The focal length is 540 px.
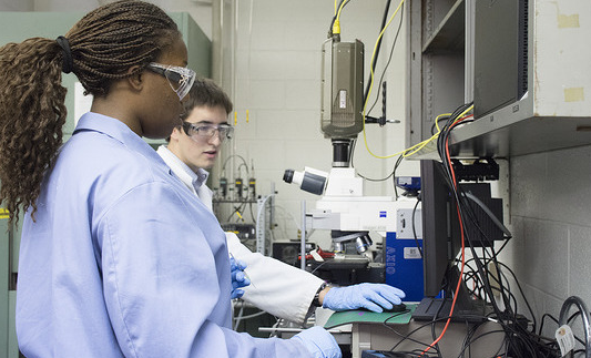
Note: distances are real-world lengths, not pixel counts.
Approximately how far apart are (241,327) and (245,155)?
3.92 feet

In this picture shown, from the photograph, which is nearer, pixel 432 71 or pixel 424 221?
pixel 424 221

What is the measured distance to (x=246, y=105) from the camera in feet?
12.1

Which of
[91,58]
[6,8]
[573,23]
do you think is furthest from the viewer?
[6,8]

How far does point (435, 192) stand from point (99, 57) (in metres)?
0.70

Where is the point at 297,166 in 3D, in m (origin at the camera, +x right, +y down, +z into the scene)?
(0.02, -0.08, 3.66)

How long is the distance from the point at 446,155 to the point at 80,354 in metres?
0.73

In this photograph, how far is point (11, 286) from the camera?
2.77 m

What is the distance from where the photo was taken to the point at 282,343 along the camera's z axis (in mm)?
927

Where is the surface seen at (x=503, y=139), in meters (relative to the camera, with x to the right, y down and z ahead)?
(0.41, -0.08, 1.07)

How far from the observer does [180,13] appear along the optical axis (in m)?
2.86

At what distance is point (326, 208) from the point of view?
1866 mm

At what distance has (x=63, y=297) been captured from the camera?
757mm

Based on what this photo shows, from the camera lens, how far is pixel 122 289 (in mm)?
721

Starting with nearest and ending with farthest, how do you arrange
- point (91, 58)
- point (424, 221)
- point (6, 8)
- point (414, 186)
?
1. point (91, 58)
2. point (424, 221)
3. point (414, 186)
4. point (6, 8)

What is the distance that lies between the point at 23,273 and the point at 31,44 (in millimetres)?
351

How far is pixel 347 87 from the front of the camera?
1.95 metres

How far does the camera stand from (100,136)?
828 mm

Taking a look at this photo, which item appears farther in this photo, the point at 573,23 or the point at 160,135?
the point at 160,135

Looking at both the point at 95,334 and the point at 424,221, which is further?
the point at 424,221

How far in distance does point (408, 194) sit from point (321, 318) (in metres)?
0.49

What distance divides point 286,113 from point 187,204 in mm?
2883

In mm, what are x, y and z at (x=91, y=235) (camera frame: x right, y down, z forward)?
(-286, 79, 764)
